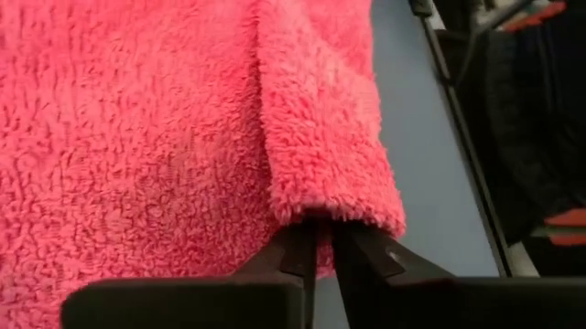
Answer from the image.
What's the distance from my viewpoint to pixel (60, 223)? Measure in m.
0.083 m

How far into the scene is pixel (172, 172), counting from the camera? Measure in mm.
100 mm

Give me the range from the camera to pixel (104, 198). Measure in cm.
9.0 cm

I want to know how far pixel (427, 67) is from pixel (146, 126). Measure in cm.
18.9 cm

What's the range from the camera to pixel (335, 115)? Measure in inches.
4.0 in

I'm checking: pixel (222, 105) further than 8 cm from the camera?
Yes

